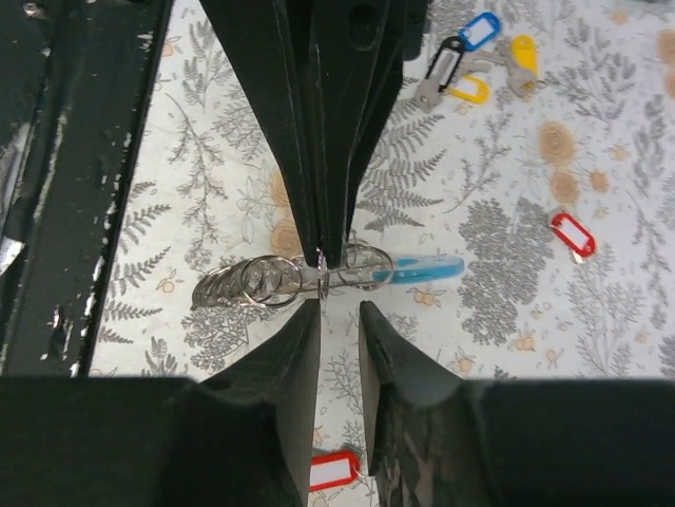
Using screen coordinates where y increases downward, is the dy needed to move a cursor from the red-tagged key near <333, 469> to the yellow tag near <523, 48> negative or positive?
negative

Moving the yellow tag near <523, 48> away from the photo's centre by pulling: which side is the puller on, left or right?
right

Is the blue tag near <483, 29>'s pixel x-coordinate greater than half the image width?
yes

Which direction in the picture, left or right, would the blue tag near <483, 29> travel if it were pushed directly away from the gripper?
right

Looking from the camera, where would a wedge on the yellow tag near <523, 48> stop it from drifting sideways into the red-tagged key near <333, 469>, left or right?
left

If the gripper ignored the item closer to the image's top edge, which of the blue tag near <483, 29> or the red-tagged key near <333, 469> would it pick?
the red-tagged key

